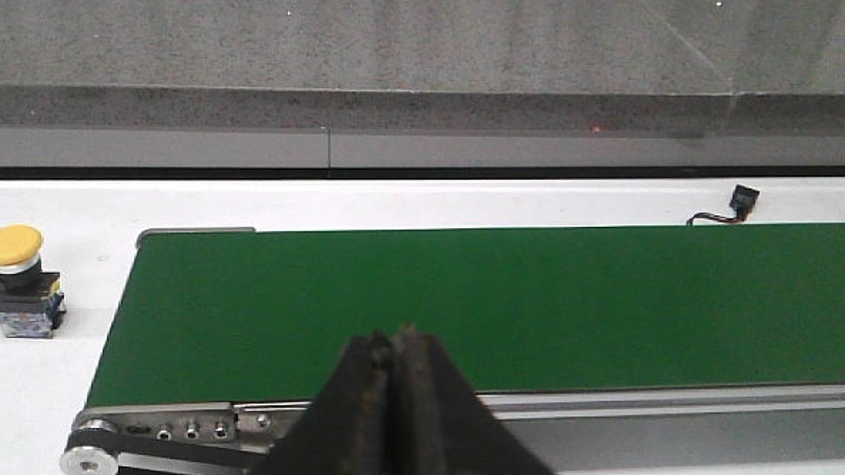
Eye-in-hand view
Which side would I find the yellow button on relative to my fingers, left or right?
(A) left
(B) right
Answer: (A)
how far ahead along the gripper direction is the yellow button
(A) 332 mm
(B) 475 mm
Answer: (A)
